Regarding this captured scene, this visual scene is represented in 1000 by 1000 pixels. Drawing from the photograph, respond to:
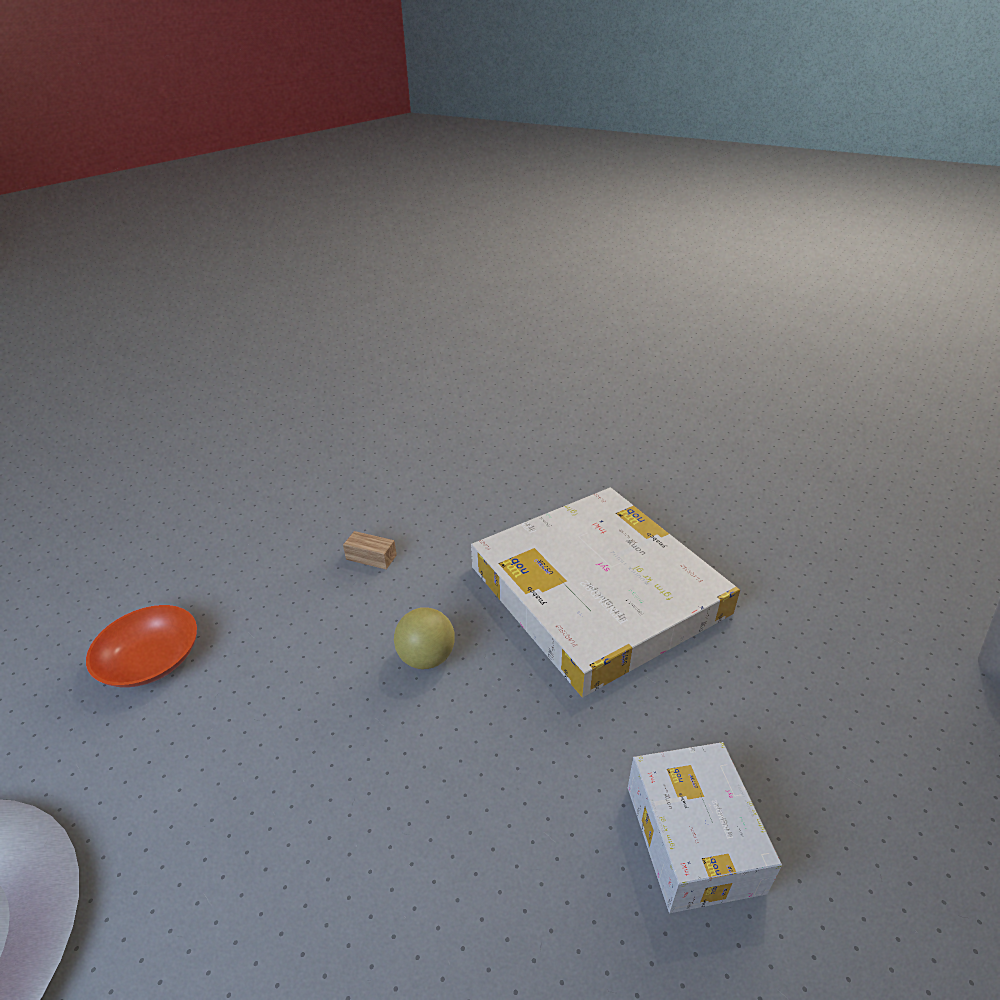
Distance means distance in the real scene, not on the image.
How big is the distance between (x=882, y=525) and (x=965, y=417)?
34.1 cm

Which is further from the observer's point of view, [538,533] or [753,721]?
[538,533]

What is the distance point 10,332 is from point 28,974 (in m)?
1.27

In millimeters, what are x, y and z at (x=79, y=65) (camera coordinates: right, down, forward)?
(-1448, -1496, 2305)

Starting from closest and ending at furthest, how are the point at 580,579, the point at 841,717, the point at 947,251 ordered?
the point at 841,717 < the point at 580,579 < the point at 947,251

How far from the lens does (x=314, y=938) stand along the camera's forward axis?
46.5cm

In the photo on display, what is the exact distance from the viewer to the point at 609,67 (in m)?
2.88

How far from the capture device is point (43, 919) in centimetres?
46.7

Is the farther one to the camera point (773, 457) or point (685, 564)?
point (773, 457)

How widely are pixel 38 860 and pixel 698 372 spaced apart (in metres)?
1.04

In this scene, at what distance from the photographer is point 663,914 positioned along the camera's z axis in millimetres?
473

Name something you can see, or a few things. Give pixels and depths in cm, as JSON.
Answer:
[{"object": "ball", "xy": [424, 638], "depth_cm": 61.2}]

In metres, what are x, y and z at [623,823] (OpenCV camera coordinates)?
(0.097, 0.253, 0.524)

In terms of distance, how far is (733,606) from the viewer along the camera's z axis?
686 mm

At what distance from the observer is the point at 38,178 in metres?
2.32

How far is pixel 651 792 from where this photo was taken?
49.5 centimetres

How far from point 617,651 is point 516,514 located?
26.6 centimetres

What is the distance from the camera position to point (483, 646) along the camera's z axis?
66.8cm
